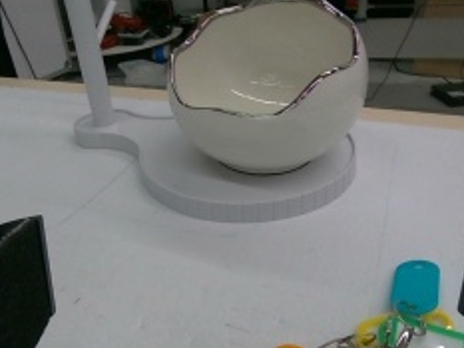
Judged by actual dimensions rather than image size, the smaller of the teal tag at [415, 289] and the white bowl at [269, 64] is the teal tag.
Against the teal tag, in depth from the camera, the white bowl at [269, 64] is farther.
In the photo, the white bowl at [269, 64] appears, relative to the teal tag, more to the left.
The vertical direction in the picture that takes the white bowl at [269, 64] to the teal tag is down.
